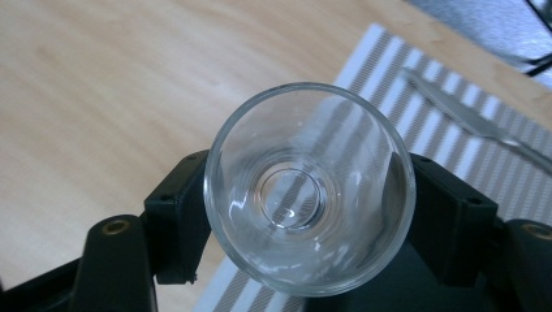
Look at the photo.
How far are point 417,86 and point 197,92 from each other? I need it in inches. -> Roughly 8 in.
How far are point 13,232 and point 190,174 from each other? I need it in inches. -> Roughly 9 in.
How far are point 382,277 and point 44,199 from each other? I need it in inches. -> Roughly 11 in.
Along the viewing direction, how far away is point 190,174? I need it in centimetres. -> Roughly 8 cm.
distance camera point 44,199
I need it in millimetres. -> Roughly 218 mm.
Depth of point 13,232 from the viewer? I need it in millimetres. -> Roughly 211 mm.
